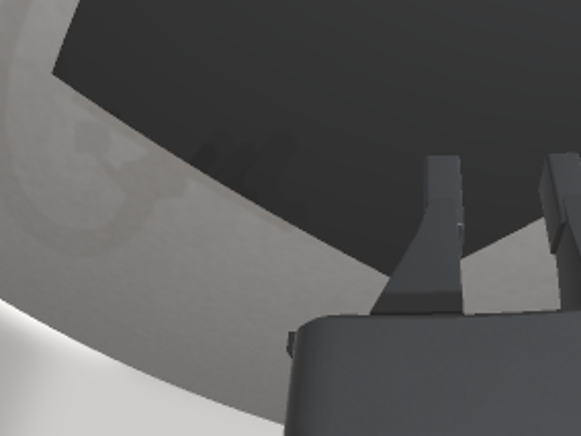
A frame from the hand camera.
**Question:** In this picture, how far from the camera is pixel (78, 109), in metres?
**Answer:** 1.8 metres

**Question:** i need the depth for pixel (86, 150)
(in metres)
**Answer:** 1.9 metres

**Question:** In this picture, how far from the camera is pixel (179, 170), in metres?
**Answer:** 1.9 metres

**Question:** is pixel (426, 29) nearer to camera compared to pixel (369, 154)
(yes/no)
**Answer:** yes

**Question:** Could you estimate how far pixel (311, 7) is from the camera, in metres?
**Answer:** 0.4 metres

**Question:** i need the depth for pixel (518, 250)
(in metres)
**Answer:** 1.8 metres

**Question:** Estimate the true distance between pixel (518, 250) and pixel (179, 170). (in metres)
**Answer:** 1.3 metres

